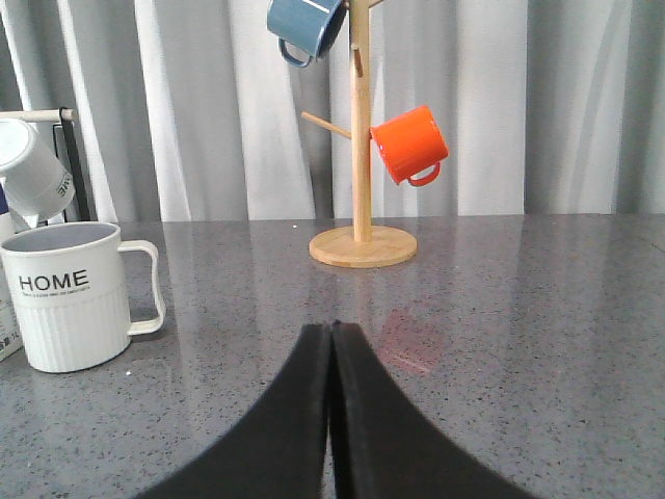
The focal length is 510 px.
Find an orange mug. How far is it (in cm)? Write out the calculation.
Position in the image: (410, 143)
Edge pixels: (383, 163), (441, 135)
Span in the image = sqrt((441 - 383)^2 + (163 - 135)^2) = 64 px
Actual span ≈ 6.9 cm
Depth = focal length * actual span / span in the image = 510 * 6.9 / 64 = 55.0 cm
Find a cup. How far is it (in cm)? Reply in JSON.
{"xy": [70, 295], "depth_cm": 36.5}
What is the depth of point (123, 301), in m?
0.404
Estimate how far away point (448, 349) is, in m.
0.391
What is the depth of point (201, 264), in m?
0.599
